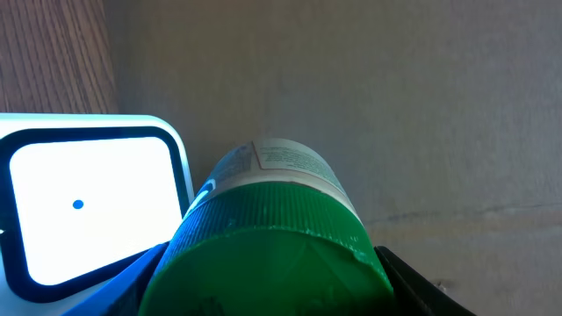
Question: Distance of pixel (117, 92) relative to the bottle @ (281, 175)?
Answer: about 9.0 inches

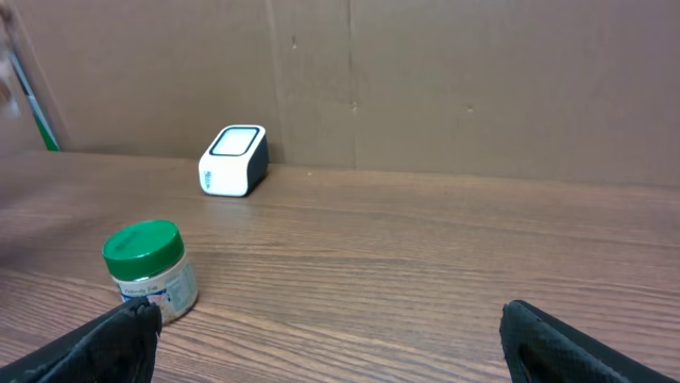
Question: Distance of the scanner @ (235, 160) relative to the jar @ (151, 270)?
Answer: about 11.1 inches

